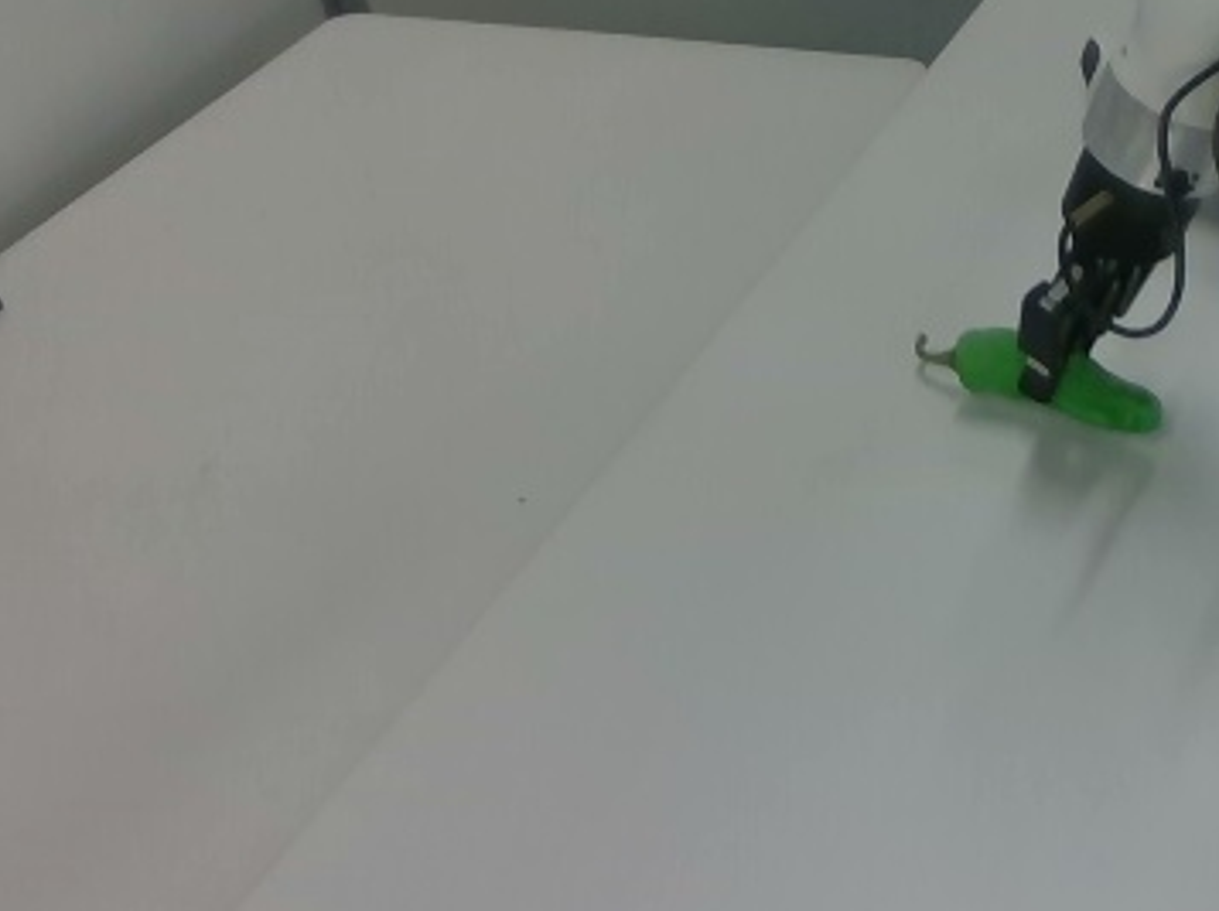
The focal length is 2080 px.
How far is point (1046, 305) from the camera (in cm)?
120.7
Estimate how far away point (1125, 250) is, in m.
1.20
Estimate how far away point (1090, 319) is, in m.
1.24
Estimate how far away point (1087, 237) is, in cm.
120.1
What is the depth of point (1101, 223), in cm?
119.1
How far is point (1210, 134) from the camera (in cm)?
113.5
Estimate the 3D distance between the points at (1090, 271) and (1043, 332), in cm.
4.6
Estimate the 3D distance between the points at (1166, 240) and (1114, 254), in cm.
3.0
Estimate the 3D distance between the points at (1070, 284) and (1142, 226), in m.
0.06
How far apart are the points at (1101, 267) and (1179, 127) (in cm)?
11.1
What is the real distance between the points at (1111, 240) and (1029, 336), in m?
0.09
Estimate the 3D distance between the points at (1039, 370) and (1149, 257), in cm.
11.2
